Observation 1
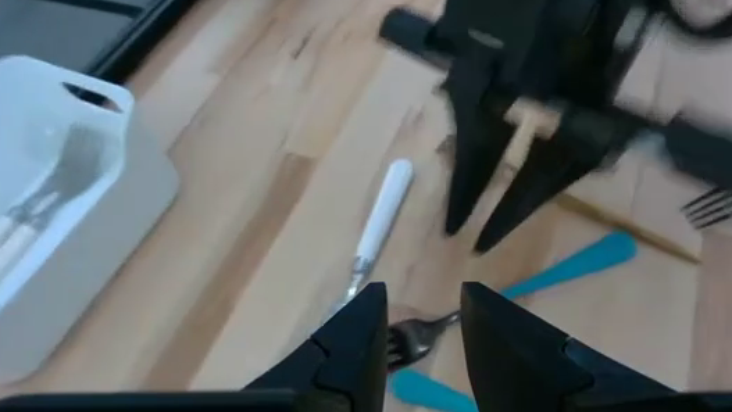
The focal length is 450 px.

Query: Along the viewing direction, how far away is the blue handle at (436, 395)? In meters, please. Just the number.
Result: 0.245
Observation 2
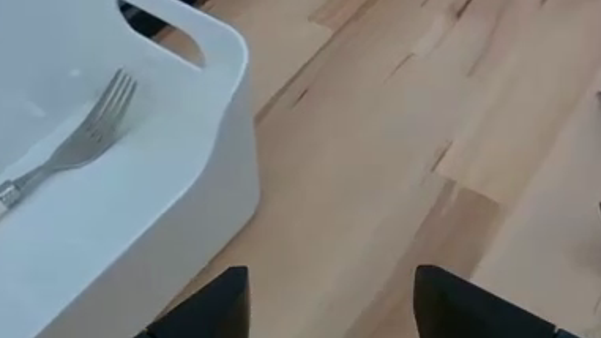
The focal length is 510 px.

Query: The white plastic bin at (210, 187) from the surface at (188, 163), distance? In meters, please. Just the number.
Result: 0.070
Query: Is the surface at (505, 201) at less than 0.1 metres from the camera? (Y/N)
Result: N
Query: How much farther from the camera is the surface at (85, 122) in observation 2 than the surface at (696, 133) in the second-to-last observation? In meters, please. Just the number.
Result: 0.104
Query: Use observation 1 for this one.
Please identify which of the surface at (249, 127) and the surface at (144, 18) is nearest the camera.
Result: surface at (249, 127)
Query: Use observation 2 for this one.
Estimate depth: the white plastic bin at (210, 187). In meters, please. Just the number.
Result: 0.184
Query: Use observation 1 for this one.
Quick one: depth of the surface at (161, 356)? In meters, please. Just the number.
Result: 0.283
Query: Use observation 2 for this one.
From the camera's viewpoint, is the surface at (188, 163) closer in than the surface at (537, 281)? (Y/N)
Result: N
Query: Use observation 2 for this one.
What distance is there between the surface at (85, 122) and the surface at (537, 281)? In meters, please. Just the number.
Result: 0.225
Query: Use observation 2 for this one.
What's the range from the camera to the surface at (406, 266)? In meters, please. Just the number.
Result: 0.211
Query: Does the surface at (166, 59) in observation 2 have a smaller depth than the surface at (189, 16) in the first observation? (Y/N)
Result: Y
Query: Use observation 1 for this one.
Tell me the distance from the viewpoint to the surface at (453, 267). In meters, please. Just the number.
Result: 0.286
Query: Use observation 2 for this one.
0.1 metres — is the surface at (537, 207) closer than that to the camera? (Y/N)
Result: N
